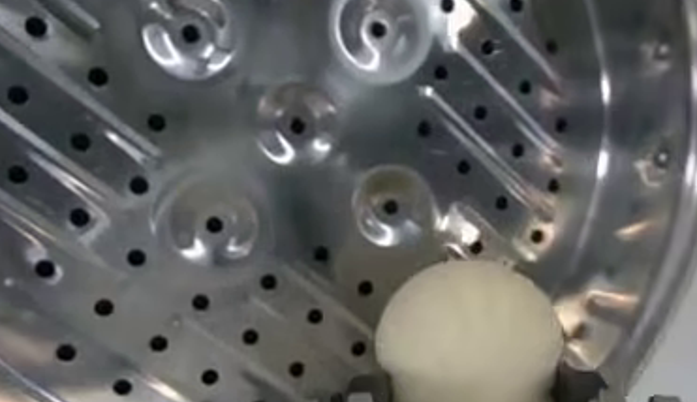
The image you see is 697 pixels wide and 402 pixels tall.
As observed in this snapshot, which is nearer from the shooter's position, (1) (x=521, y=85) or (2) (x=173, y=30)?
(2) (x=173, y=30)

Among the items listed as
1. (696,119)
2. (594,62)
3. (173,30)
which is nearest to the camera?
(696,119)

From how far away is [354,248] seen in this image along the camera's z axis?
266 mm

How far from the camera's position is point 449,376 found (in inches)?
8.23

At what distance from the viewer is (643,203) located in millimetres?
242

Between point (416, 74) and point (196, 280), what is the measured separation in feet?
0.404

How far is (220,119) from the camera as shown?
253 millimetres

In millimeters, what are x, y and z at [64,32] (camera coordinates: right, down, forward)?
(-99, -59, 242)

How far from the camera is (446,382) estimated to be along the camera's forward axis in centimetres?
20.9

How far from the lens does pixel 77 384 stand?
0.254 m

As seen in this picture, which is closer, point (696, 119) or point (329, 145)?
point (696, 119)

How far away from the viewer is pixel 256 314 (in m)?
0.262

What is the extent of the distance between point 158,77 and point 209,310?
0.092 meters

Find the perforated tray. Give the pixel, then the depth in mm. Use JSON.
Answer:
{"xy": [220, 170], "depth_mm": 255}

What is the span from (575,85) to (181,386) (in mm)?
214

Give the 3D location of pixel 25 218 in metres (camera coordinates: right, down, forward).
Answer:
(-0.117, 0.007, 0.247)

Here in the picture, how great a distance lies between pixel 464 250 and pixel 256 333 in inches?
3.82

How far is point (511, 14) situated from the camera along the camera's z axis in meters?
0.268
